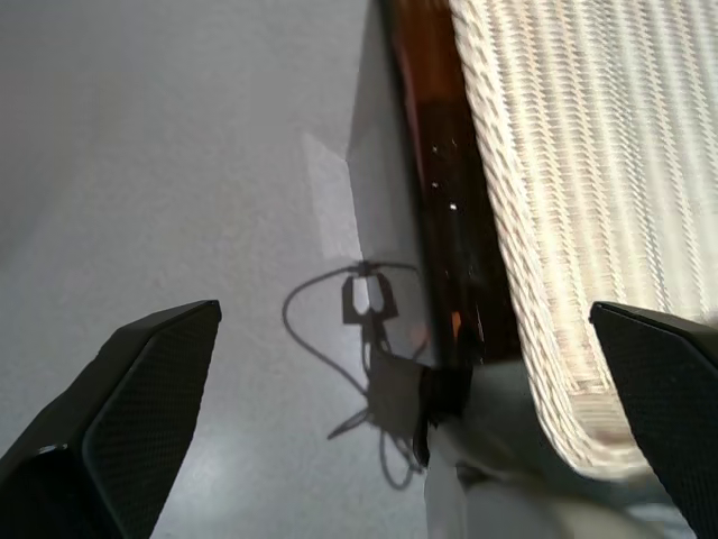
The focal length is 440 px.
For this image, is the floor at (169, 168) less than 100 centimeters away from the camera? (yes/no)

yes

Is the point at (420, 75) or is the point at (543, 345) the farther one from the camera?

the point at (420, 75)

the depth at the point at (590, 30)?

~27.6 centimeters

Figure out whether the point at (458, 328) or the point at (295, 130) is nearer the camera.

the point at (458, 328)

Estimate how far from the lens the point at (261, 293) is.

~63.7 centimeters

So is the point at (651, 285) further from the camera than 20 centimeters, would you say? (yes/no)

yes

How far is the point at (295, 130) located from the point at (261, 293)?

~24.4 centimeters

